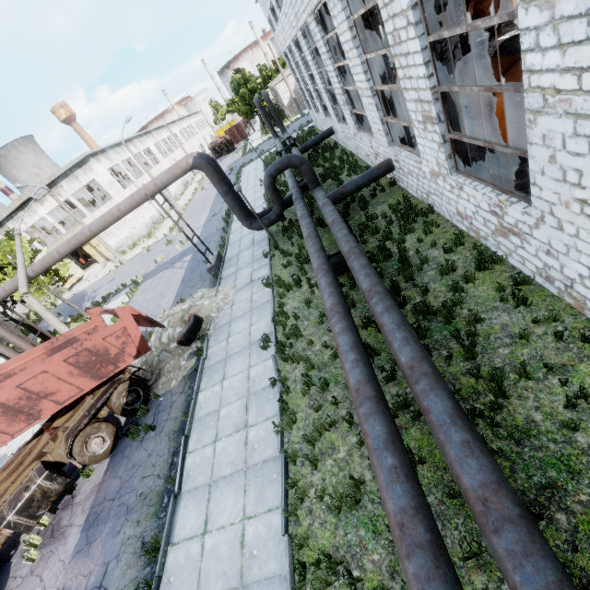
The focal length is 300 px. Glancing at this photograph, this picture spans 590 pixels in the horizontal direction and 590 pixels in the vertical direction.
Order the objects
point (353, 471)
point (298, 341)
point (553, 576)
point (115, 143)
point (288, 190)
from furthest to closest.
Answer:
point (115, 143) > point (288, 190) > point (298, 341) > point (353, 471) > point (553, 576)

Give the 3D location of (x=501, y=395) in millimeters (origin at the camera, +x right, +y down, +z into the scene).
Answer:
(3626, 1776, 5191)

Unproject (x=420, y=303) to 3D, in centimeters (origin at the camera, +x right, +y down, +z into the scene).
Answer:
(326, 23, 763)

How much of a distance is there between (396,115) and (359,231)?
4716 millimetres

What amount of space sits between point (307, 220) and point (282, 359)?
19.3 ft

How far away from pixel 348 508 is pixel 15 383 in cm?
893

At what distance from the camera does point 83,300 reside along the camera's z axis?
29.2 meters

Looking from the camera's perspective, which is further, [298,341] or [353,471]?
[298,341]

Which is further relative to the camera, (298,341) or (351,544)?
(298,341)

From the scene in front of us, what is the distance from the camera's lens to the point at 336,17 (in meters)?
9.91

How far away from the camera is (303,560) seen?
5.03 meters

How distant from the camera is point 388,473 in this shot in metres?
4.14

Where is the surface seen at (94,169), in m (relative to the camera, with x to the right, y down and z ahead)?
(-21.79, -13.68, 32.06)

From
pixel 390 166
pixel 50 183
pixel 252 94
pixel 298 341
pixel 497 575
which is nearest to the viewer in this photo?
pixel 497 575

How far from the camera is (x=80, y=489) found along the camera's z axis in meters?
9.32

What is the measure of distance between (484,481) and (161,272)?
22586 millimetres

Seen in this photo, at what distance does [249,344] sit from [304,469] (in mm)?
4821

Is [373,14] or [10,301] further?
[10,301]

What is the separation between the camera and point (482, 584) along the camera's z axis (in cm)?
386

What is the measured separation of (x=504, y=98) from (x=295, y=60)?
20.3 metres

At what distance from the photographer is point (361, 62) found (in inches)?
389

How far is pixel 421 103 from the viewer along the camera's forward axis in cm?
735

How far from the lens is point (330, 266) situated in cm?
888
